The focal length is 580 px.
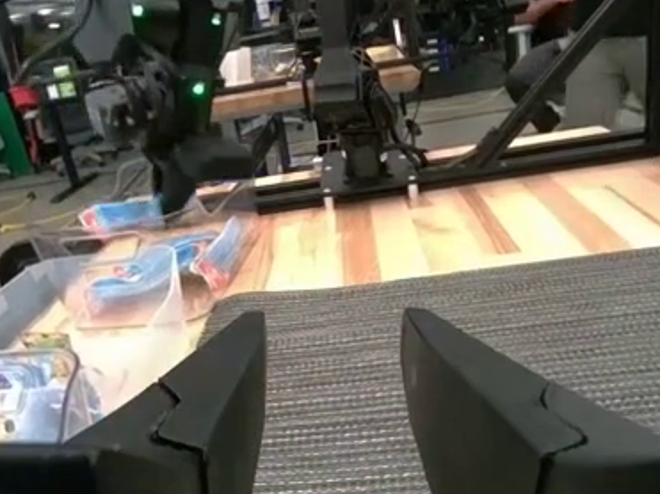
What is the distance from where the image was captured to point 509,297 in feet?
1.548

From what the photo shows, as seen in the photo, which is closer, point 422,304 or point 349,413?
point 349,413

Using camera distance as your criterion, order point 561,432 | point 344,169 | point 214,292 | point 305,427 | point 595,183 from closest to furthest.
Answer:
point 561,432 → point 305,427 → point 214,292 → point 595,183 → point 344,169

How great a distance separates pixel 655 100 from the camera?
0.693 meters

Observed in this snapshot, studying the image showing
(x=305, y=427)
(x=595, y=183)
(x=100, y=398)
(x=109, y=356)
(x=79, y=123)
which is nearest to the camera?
(x=305, y=427)

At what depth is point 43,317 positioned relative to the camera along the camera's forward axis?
0.538m

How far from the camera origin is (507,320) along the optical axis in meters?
0.443

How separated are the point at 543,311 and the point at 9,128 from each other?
173.64 inches

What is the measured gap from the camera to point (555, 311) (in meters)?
0.444

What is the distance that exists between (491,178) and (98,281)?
0.483m

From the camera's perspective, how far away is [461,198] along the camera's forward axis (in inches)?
27.45

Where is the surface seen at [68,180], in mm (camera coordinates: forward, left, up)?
(3697, 1741, 444)

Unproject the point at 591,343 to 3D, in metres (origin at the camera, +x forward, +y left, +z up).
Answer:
(0.405, -0.176, -0.066)

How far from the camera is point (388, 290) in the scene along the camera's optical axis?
51.3 centimetres

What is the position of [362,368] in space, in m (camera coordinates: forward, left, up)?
(0.412, -0.022, -0.086)

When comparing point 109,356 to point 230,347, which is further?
point 109,356

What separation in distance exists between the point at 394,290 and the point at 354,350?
0.307ft

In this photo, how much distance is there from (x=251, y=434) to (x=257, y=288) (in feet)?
1.547

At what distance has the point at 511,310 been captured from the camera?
1.493ft

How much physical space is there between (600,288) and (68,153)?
3.666 metres

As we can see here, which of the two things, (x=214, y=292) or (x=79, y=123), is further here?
(x=79, y=123)

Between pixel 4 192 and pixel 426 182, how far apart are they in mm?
4013

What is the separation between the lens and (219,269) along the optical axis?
0.566 metres
